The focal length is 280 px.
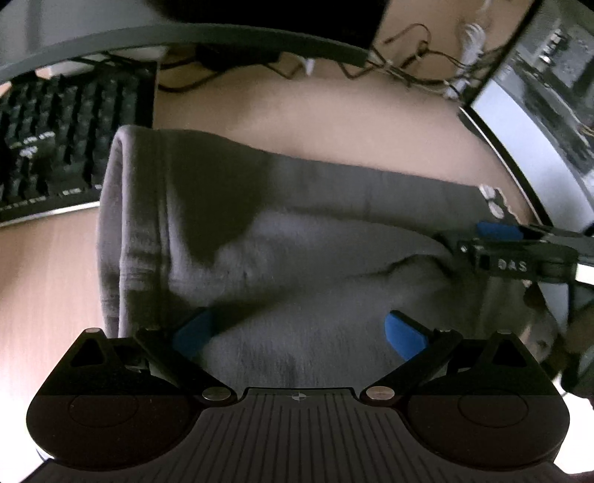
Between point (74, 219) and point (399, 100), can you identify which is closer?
point (74, 219)

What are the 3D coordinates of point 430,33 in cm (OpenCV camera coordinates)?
(22.9, -36.6, 33.5)

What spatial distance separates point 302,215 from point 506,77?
54.2 cm

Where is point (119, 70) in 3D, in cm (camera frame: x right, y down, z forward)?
(-15.0, -14.8, 16.4)

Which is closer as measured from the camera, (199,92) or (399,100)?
(199,92)

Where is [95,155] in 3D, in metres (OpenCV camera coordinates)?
(-0.137, -0.062, 0.145)

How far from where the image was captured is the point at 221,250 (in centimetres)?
15.8

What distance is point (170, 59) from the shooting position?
0.269 metres

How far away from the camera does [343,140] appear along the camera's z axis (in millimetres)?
272

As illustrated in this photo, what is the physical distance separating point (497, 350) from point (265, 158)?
193 millimetres

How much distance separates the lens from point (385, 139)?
29.9 centimetres

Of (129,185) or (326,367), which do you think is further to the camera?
(326,367)

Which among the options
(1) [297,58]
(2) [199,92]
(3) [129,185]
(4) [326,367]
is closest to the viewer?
(3) [129,185]

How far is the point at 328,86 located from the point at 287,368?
13.28 inches

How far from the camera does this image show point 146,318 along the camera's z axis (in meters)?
0.126

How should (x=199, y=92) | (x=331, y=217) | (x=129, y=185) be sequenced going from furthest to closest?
(x=199, y=92)
(x=331, y=217)
(x=129, y=185)

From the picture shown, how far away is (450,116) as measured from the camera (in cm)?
42.4

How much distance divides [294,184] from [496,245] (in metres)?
0.156

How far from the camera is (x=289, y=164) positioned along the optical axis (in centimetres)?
21.5

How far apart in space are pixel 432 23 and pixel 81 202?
54.0 cm

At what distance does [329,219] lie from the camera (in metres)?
0.195

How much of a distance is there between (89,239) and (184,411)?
15.6 centimetres

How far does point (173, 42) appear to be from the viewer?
14.4 cm
